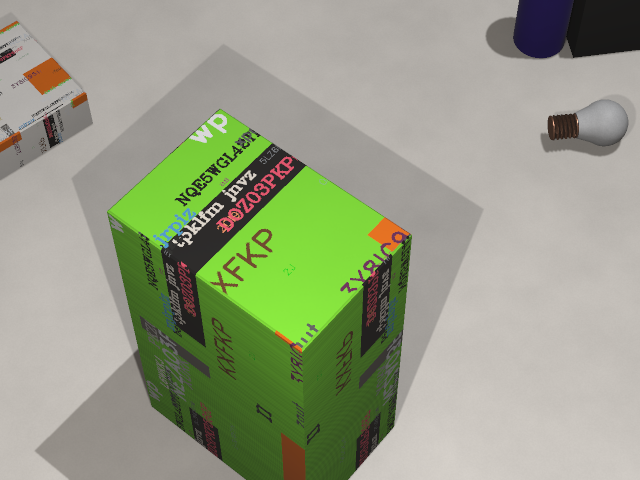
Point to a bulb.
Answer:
(591,124)

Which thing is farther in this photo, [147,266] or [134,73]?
[134,73]

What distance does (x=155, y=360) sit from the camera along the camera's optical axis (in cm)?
61.9

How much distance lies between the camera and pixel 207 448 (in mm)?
657

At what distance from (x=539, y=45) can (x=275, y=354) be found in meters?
0.34

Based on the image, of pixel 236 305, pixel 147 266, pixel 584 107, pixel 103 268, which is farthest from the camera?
pixel 584 107

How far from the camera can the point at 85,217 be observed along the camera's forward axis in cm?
73.4

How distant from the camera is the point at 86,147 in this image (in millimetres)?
760

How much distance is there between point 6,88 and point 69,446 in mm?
205

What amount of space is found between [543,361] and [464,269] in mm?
65

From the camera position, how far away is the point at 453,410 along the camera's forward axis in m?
0.67

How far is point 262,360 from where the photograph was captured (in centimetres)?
53.1

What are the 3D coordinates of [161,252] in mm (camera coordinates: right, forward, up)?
(-60, 525, -5)

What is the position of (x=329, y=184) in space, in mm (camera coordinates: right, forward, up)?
(4, 540, 22)

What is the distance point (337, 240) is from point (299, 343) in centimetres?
4.7

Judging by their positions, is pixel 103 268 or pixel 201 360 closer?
pixel 201 360

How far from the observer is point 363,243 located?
1.720 feet

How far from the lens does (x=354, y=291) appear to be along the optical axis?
1.682 ft
